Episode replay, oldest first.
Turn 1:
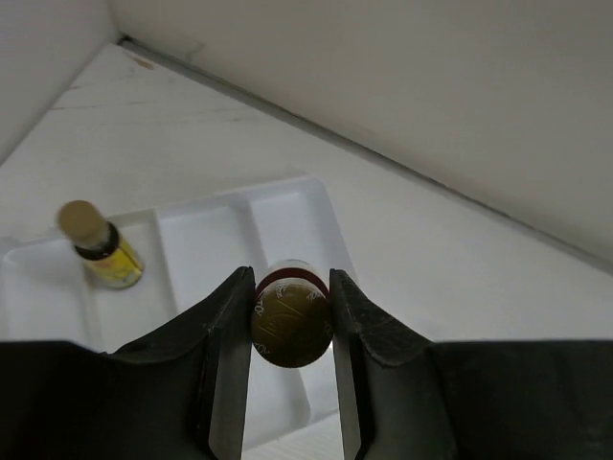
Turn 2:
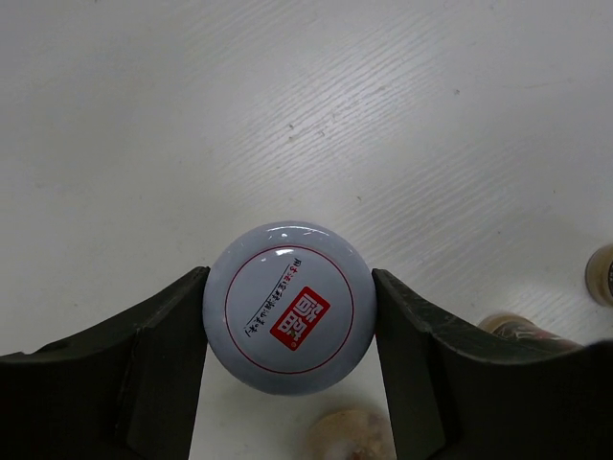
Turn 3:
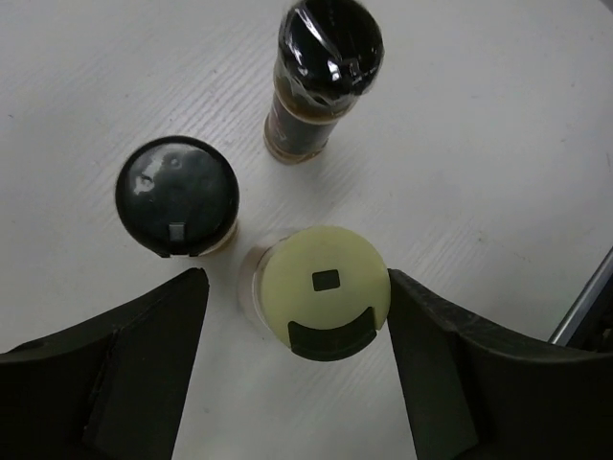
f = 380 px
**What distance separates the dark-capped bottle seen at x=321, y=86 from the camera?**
~138mm

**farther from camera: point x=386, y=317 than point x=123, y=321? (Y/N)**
Y

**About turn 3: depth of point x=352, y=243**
~131mm

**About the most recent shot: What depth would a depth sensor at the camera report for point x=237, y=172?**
~231mm

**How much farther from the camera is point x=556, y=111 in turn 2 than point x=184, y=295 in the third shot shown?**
97mm

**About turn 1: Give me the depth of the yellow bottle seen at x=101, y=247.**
~301mm

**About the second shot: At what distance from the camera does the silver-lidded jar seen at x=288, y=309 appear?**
~123mm

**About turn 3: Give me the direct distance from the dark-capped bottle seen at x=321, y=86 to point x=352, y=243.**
~59mm

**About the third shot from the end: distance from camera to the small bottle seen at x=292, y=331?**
~124mm

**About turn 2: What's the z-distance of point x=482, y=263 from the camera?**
~221mm

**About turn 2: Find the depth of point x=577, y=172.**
~220mm

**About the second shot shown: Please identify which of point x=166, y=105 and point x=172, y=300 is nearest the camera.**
point x=172, y=300

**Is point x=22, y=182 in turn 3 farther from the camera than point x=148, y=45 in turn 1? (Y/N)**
N

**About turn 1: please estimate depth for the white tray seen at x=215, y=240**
~444mm

